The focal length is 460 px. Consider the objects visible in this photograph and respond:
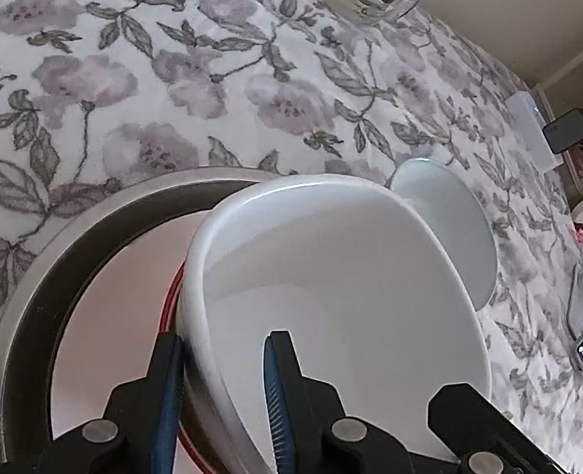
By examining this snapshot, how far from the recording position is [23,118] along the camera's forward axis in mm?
227

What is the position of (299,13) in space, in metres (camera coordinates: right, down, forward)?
(0.013, -0.210, 0.393)

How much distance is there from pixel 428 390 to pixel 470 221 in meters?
0.21

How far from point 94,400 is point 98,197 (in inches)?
4.91

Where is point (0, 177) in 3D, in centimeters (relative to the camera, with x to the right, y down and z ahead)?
(-15.7, -3.2, 20.9)

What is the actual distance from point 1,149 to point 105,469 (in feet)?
0.71

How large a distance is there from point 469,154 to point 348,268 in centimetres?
34.9

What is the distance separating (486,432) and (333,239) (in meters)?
0.09

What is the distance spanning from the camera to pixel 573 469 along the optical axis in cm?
39.3

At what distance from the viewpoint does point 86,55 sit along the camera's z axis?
265mm

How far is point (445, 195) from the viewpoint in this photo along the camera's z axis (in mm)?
336

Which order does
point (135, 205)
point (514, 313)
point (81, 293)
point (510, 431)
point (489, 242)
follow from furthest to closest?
point (514, 313)
point (489, 242)
point (135, 205)
point (81, 293)
point (510, 431)

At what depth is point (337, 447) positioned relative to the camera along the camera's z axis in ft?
0.24

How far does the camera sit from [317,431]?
8.1cm

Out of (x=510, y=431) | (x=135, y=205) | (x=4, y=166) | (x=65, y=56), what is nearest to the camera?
(x=510, y=431)

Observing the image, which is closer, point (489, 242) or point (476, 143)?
point (489, 242)

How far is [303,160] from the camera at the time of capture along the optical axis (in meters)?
0.33

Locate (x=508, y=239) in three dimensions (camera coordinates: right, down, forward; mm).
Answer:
(226, 3, 433)

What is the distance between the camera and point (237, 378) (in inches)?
6.06

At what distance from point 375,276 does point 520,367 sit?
0.995 ft

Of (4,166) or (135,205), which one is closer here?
(135,205)

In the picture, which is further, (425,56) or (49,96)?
(425,56)

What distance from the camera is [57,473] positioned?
0.06 meters
